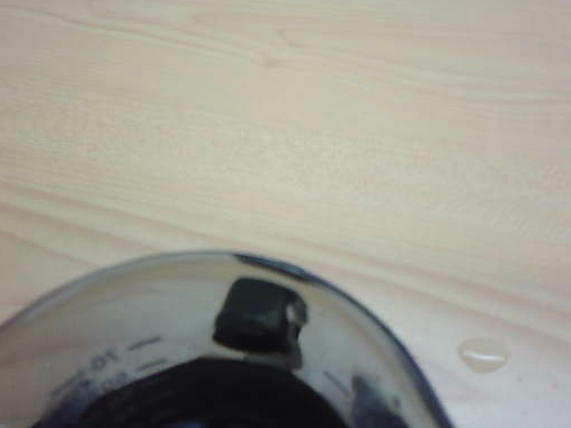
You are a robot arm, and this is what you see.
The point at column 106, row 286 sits 5.9 inches from the camera.
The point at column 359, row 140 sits 8.0 inches from the camera.
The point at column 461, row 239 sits 6.6 inches from the camera.
